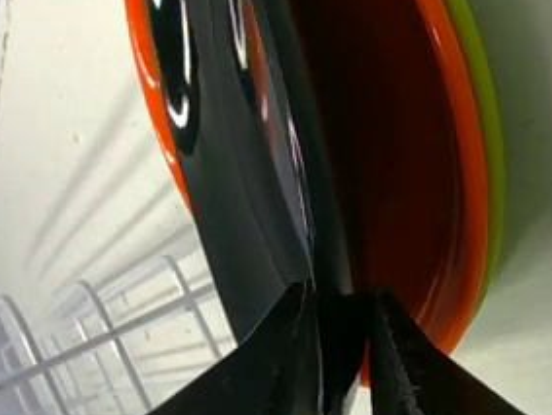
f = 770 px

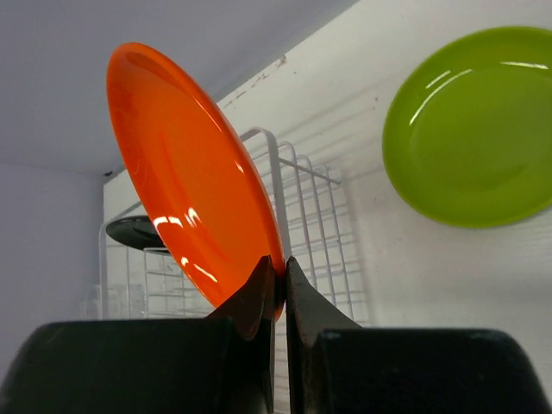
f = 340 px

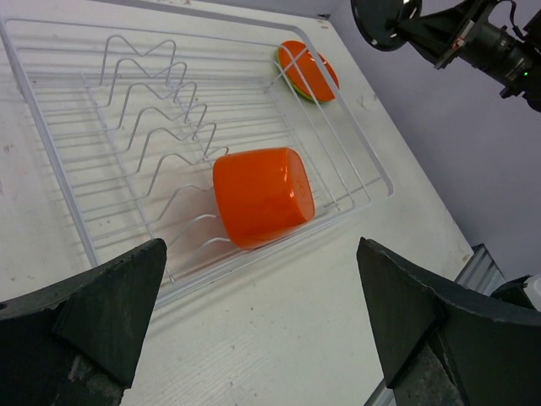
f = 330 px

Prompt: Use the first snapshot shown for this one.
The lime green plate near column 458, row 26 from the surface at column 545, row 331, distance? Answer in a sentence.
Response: The 3D distance between the lime green plate near column 458, row 26 and the surface at column 545, row 331 comes to 3.0 inches.

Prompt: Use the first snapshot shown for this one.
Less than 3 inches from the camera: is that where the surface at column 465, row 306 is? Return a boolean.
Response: false

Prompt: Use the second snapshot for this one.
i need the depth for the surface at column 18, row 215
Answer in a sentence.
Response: The surface at column 18, row 215 lies at roughly 30.2 inches from the camera.

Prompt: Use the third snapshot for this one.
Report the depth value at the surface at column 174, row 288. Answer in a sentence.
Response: The depth of the surface at column 174, row 288 is 14.1 inches.

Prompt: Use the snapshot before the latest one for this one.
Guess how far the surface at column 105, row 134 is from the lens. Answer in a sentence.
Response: The surface at column 105, row 134 lies at roughly 25.9 inches from the camera.

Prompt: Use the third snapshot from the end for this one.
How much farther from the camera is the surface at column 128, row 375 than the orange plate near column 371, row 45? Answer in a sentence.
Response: The additional distance from the camera to the surface at column 128, row 375, beyond the orange plate near column 371, row 45, is 14.5 inches.

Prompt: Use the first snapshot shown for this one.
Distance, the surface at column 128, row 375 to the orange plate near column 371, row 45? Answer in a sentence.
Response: The distance from the surface at column 128, row 375 to the orange plate near column 371, row 45 is 16.3 inches.

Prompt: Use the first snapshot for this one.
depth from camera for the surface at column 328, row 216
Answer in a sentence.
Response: The surface at column 328, row 216 lies at roughly 5.2 inches from the camera.

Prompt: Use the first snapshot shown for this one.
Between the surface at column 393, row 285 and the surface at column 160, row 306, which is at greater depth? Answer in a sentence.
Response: Between the surface at column 160, row 306 and the surface at column 393, row 285, the one that lies farther from the camera is the surface at column 160, row 306.

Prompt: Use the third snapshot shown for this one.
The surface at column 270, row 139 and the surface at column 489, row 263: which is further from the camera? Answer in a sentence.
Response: Between the surface at column 270, row 139 and the surface at column 489, row 263, the greater distance from the camera belongs to the surface at column 489, row 263.

